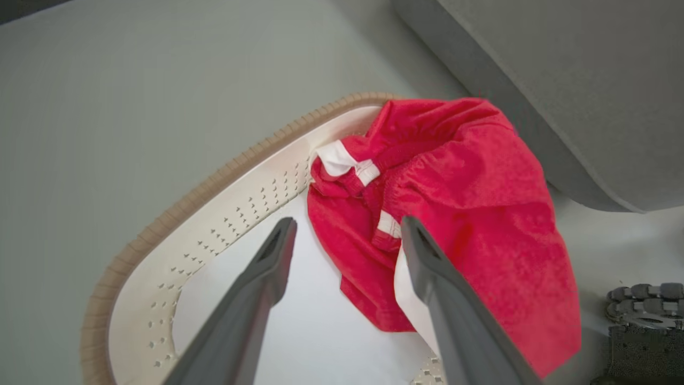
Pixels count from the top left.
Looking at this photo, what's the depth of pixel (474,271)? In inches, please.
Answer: 8.2 inches
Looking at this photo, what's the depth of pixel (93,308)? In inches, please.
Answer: 5.2 inches
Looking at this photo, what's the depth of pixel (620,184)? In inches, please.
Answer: 12.6 inches
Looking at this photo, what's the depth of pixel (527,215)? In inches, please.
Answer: 8.2 inches
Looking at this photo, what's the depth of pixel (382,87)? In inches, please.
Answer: 16.8 inches
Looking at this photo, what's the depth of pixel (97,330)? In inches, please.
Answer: 5.2 inches
